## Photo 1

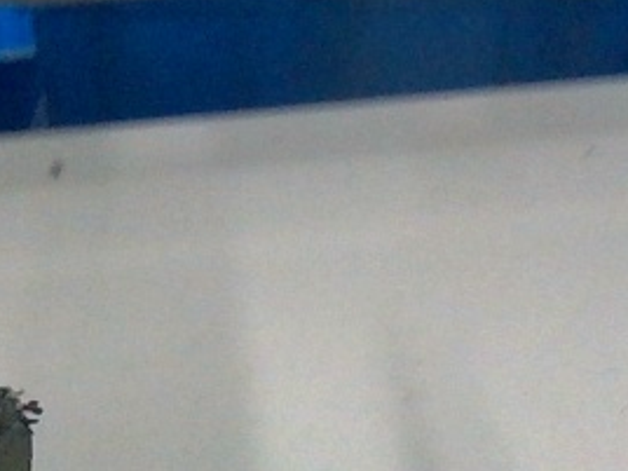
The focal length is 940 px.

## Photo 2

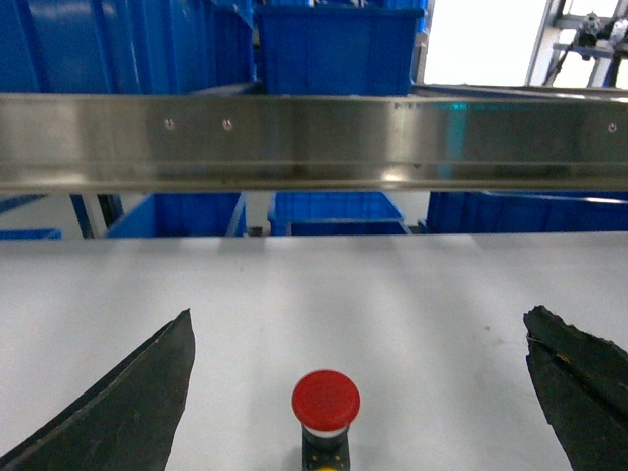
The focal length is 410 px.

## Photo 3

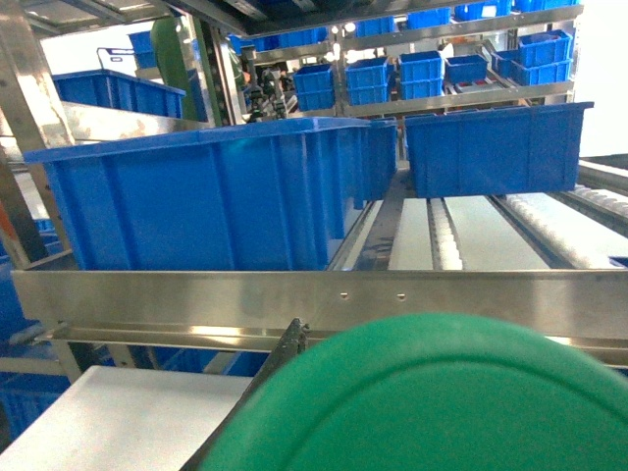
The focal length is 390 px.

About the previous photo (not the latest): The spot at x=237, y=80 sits 0.90 m from the camera.
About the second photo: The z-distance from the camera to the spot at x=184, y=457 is 0.27 m.
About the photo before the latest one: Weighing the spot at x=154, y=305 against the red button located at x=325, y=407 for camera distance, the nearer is the red button located at x=325, y=407.
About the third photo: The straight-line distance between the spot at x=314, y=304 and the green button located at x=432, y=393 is 0.38 m.
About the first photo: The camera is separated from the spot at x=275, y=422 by 0.27 m.
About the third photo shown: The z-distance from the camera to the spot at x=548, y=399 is 0.06 m.
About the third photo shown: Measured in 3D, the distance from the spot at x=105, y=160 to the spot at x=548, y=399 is 0.47 m.
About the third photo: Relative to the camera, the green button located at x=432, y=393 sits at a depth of 0.06 m.
